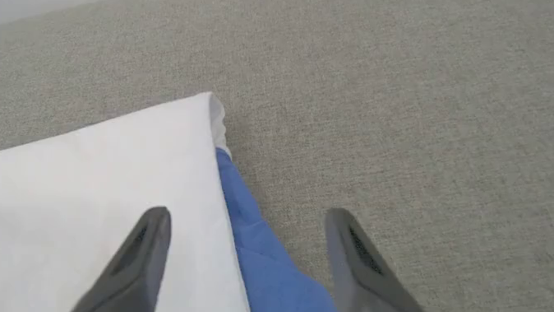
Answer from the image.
- the point at x=100, y=205/the point at x=191, y=93 farther from lens: the point at x=191, y=93
- the point at x=479, y=221 depth (from camera): 7 in
- direct distance the point at x=191, y=93–the point at x=340, y=166: 4 in
- nearest to cam (the point at x=11, y=240|the point at x=545, y=47): the point at x=11, y=240
- more distant of the point at x=53, y=40 / the point at x=340, y=166: the point at x=53, y=40
